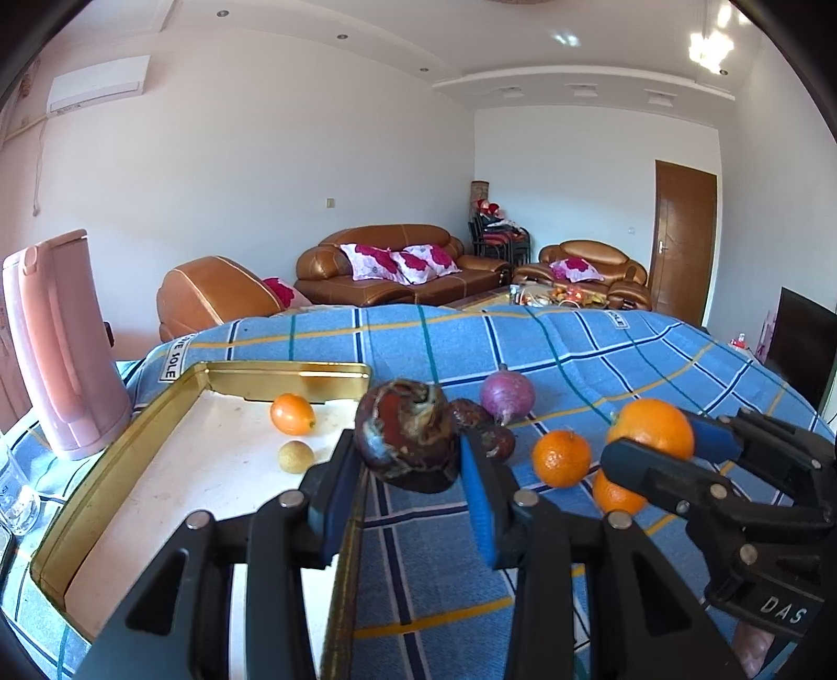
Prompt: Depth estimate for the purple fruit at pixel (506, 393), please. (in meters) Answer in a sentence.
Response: The depth of the purple fruit at pixel (506, 393) is 0.270 meters.

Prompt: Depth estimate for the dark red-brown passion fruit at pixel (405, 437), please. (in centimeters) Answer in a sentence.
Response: The estimated depth of the dark red-brown passion fruit at pixel (405, 437) from the camera is 10.1 centimeters.

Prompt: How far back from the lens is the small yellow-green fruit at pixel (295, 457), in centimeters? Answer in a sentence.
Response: In camera coordinates, the small yellow-green fruit at pixel (295, 457) has a depth of 21.4 centimeters.

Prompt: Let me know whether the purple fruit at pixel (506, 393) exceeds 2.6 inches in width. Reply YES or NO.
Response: NO

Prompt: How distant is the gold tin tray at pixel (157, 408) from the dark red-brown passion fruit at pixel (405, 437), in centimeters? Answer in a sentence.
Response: The segment joining the dark red-brown passion fruit at pixel (405, 437) and the gold tin tray at pixel (157, 408) has a length of 25.4 centimeters.

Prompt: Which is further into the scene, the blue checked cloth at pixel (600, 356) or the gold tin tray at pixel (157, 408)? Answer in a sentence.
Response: Comparing the blue checked cloth at pixel (600, 356) with the gold tin tray at pixel (157, 408), the object at greater depth is the blue checked cloth.

